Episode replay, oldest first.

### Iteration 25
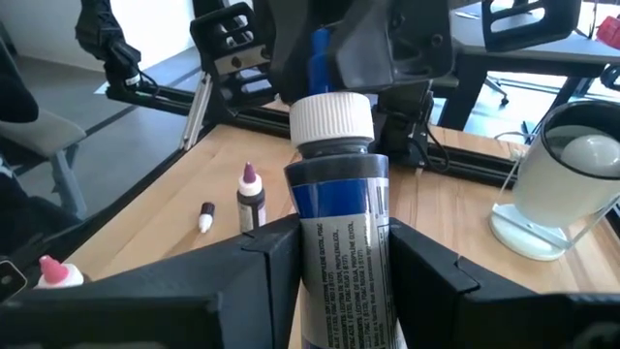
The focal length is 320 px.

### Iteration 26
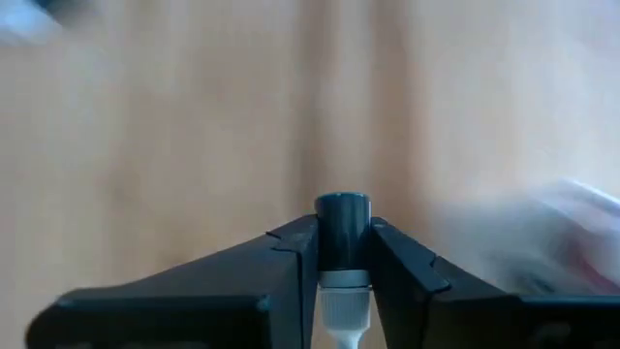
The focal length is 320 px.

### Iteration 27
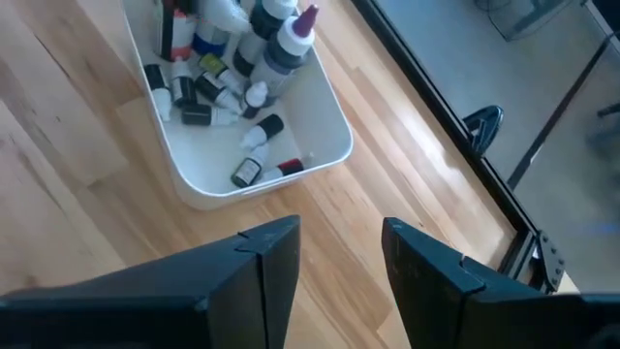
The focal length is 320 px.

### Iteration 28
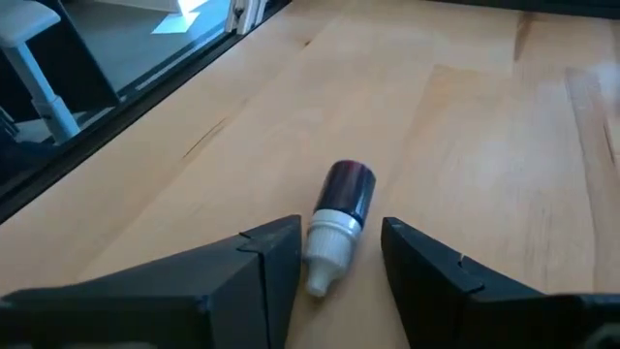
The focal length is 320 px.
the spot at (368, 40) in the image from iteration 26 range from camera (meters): 0.212
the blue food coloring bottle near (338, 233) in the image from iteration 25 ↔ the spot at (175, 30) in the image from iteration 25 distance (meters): 3.905
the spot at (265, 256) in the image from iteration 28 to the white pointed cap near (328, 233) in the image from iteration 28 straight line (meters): 0.029
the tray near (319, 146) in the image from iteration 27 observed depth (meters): 0.286
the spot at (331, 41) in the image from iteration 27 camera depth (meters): 0.403
